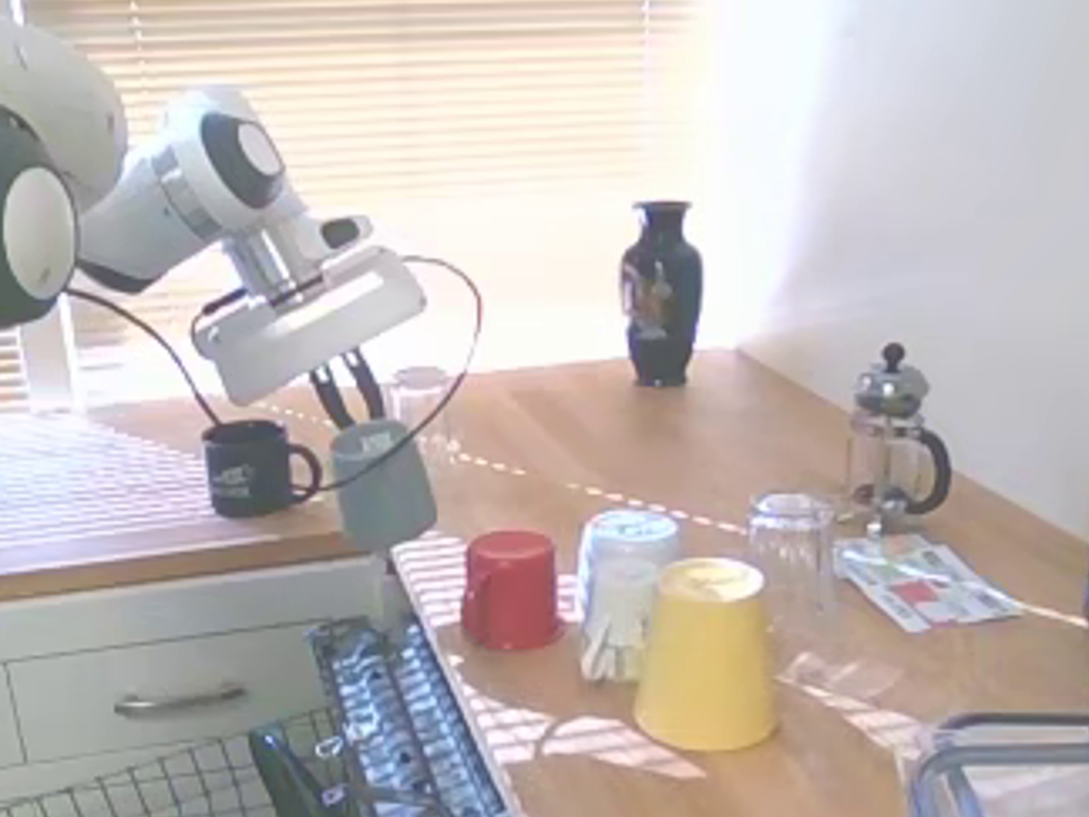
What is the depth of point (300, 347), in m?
1.17
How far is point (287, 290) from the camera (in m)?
1.15
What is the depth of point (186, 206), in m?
1.03
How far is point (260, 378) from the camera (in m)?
1.17
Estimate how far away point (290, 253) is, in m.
1.13
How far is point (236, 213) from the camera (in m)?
1.05
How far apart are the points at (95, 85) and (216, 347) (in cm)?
35.8
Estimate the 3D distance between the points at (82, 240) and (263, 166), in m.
0.16
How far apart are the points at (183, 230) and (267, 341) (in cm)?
14.4
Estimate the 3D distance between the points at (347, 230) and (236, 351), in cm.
14.5
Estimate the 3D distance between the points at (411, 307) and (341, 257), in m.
0.07
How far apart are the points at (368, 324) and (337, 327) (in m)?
0.03
